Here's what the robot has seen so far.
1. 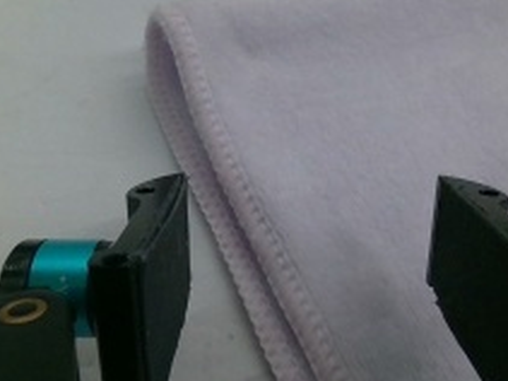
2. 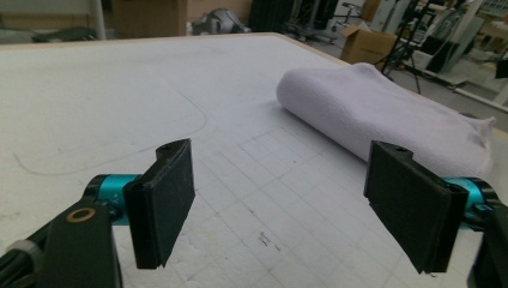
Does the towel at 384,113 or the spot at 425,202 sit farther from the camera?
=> The towel at 384,113
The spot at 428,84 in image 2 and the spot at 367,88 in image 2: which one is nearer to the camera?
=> The spot at 367,88 in image 2
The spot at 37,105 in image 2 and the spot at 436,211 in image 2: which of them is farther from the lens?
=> The spot at 37,105 in image 2
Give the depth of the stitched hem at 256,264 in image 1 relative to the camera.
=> 0.120 metres
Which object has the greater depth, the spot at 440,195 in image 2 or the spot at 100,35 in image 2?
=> The spot at 100,35 in image 2
